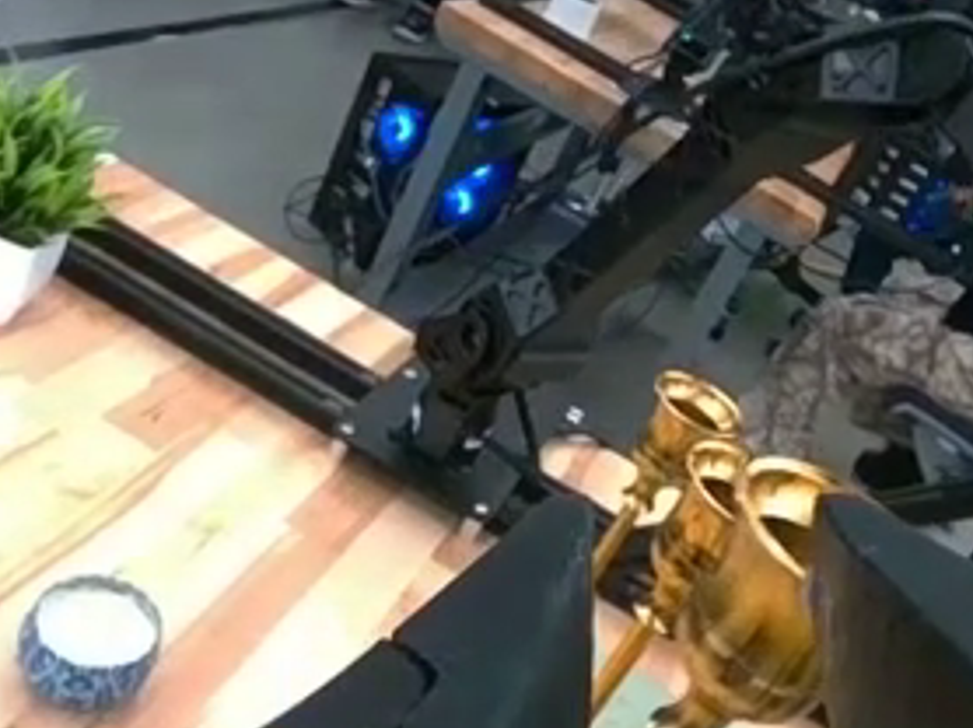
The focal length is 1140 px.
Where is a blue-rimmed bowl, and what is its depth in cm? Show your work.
Pixel: (89, 642)
Edges: (66, 709), (110, 579)
Span in the image = sqrt((110 - 66)^2 + (709 - 579)^2) = 137 px
Physical span ≈ 6.6 cm
Depth = focal length * physical span / span in the image = 1140 * 6.6 / 137 = 54.9 cm
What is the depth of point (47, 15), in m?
3.72
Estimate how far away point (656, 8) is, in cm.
267.6
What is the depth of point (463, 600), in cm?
8.2
